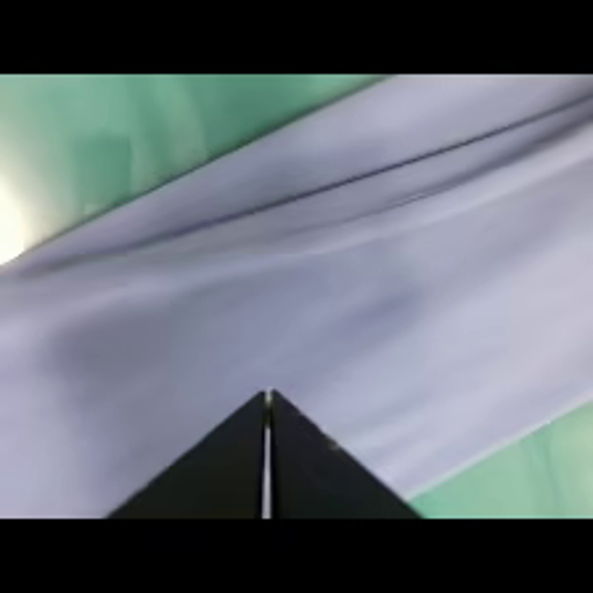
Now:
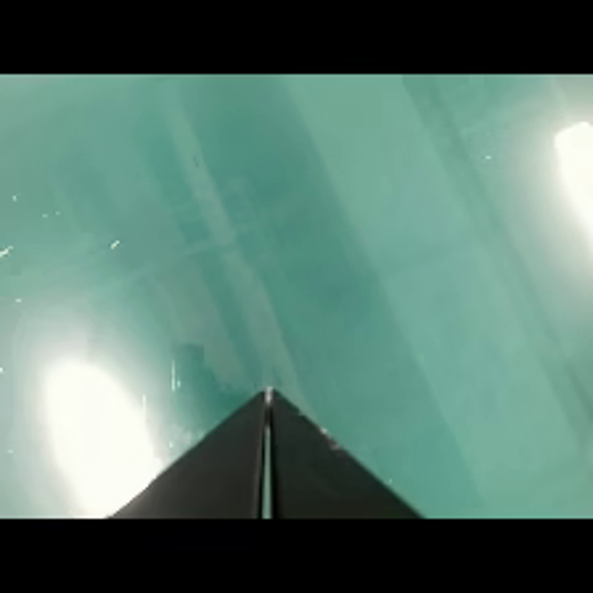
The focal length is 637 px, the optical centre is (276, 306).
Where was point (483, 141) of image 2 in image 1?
out of view
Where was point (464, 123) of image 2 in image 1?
out of view
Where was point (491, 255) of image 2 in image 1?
out of view
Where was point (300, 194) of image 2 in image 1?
[318, 93]
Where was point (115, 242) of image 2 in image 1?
out of view
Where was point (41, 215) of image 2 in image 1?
out of view
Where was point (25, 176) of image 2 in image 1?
out of view
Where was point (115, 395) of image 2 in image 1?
out of view
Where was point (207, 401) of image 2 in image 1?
[113, 453]
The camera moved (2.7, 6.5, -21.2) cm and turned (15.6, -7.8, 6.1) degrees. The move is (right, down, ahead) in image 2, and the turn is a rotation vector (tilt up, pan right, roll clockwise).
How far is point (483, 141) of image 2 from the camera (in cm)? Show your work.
Match in image 1: out of view, so can't triangulate
Depth by eye ≈ 47.2 cm
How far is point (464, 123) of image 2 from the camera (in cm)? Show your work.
Match in image 1: out of view, so can't triangulate
Depth by eye ≈ 47.3 cm
